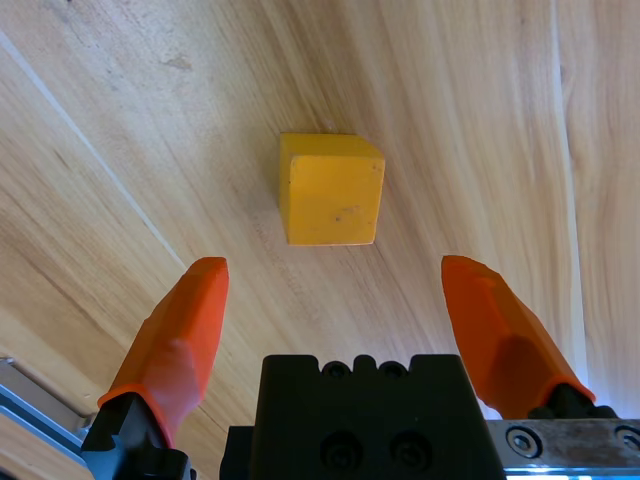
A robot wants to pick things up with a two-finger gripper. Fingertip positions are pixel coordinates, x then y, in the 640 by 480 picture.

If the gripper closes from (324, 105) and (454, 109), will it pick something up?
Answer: No

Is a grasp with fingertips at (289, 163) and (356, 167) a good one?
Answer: No

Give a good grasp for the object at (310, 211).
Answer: [[249, 180], [390, 180]]

